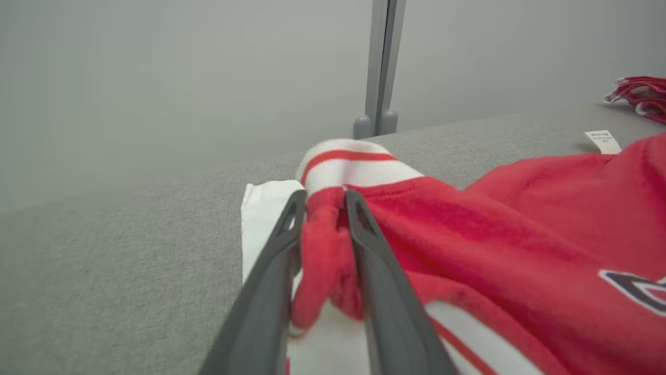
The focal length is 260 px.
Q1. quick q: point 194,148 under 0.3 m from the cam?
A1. no

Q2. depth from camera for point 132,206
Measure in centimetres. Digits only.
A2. 22.3

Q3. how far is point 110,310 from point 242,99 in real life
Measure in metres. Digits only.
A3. 0.405

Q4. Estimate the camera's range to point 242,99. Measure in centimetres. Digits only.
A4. 47.4

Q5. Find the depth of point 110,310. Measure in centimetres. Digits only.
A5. 14.7

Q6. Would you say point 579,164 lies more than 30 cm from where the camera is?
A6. no

